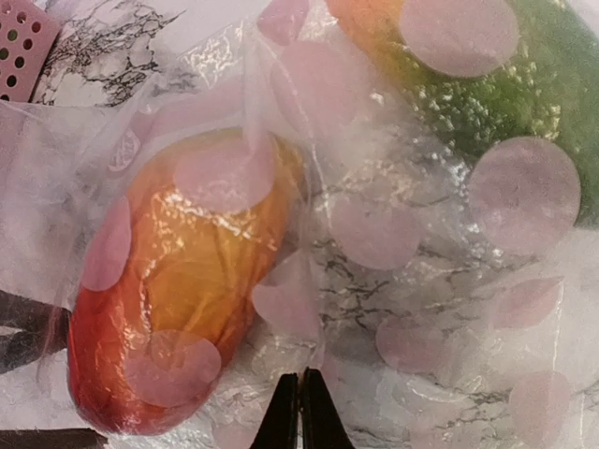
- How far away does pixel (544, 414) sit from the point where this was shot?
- 0.078 m from the camera.
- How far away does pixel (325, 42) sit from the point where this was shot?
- 0.115 m from the camera.
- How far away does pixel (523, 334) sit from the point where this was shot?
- 0.086 m from the camera.
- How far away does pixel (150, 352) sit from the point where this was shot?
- 0.079 m from the camera.
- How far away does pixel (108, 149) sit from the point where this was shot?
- 0.140 m from the camera.
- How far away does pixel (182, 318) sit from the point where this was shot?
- 0.083 m from the camera.
